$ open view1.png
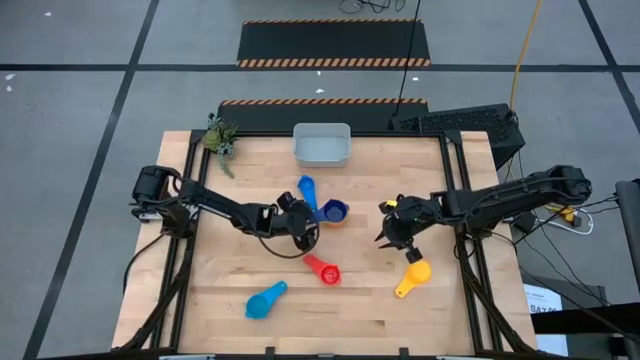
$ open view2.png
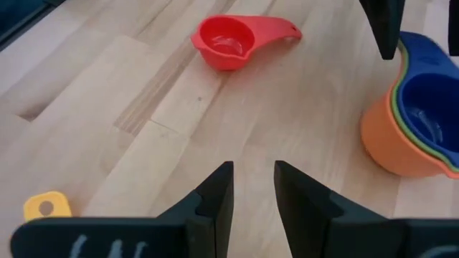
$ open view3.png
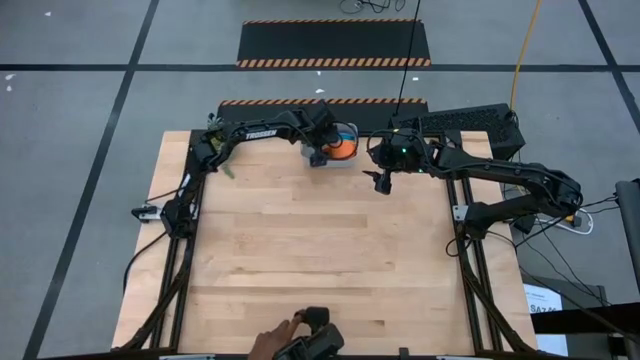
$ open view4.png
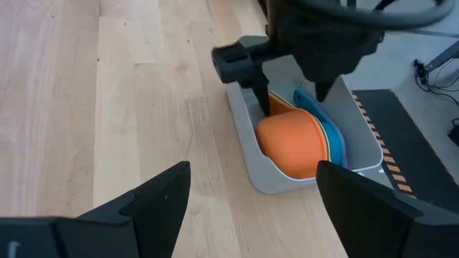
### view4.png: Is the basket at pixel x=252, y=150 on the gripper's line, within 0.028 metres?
no

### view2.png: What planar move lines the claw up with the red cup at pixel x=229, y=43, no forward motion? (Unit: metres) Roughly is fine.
left by 0.01 metres, up by 0.06 metres

